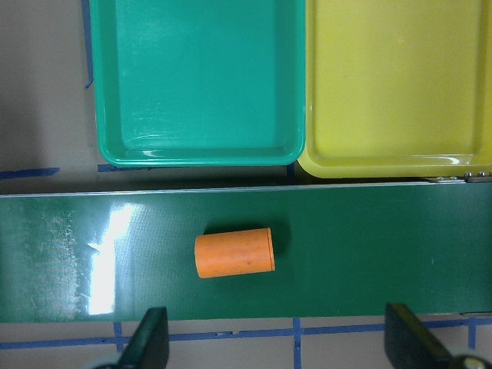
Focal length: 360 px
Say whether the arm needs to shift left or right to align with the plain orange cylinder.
Left.
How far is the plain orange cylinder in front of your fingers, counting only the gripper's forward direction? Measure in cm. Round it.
21 cm.
